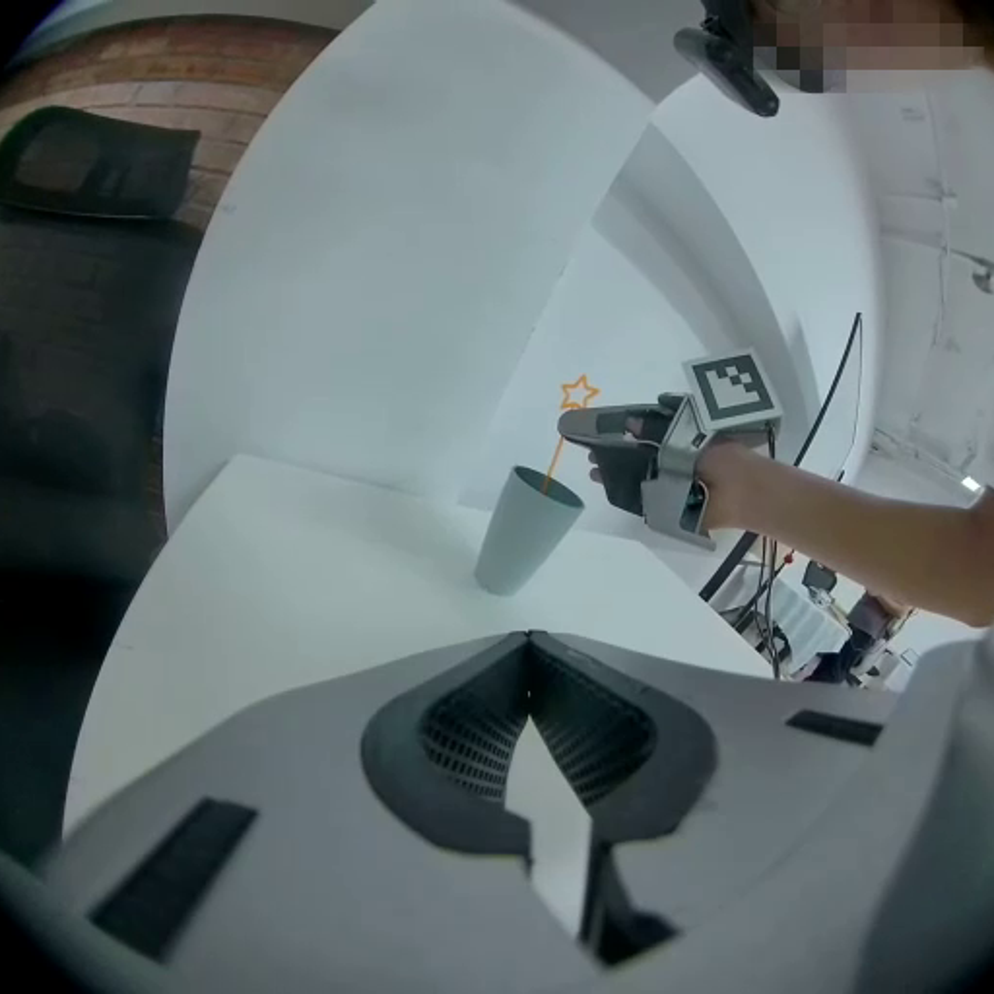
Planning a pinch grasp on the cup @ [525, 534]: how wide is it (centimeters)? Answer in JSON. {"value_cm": 6.7}
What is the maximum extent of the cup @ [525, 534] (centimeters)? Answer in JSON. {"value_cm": 13.8}
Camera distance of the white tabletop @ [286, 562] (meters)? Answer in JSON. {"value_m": 0.201}
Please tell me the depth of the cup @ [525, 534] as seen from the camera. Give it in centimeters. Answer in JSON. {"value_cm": 26.3}
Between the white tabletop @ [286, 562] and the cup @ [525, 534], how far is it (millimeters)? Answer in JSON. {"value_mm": 207}
